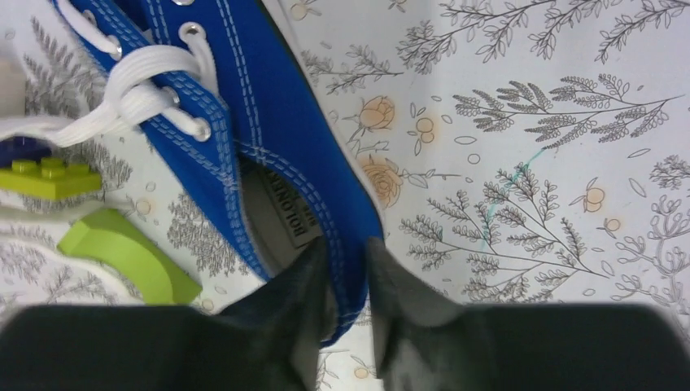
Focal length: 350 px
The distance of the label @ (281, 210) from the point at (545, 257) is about 6.0 inches.
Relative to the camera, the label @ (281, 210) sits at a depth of 6.1 inches.
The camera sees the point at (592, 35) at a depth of 6.8 inches.
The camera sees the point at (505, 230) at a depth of 7.8 inches.
